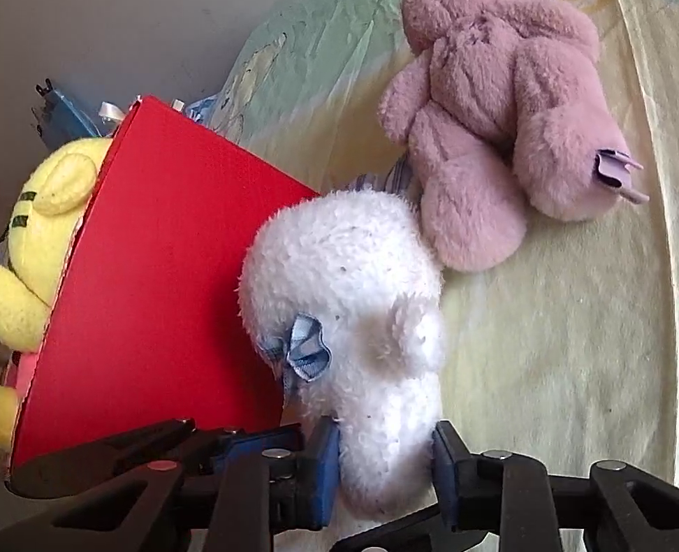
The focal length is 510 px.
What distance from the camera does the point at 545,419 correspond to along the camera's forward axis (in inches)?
5.92

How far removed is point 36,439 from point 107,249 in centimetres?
9.0

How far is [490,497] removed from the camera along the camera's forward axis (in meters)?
0.091

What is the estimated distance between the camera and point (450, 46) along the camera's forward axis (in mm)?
195

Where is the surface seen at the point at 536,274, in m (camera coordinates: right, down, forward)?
(0.069, -0.001, 0.175)

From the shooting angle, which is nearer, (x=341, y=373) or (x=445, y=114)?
(x=341, y=373)

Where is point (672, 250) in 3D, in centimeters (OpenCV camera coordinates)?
(10.1, -0.9, 13.6)

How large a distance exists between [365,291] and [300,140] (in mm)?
256

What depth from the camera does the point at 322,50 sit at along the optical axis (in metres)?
0.439

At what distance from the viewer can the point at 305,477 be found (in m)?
0.101

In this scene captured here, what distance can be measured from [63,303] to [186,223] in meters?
0.072

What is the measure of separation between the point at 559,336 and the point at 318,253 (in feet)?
0.272

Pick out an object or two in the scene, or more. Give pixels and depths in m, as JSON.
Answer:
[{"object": "pink plush bear", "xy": [497, 86], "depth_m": 0.177}, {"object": "yellow plush toy", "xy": [36, 241], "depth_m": 0.211}, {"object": "red box", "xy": [155, 283], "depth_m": 0.232}]

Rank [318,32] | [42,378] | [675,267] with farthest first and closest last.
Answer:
[318,32], [42,378], [675,267]

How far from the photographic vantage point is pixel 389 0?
37.8 cm

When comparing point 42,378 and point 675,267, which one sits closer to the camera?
point 675,267

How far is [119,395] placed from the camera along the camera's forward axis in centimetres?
21.4

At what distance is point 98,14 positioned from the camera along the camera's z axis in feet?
2.372
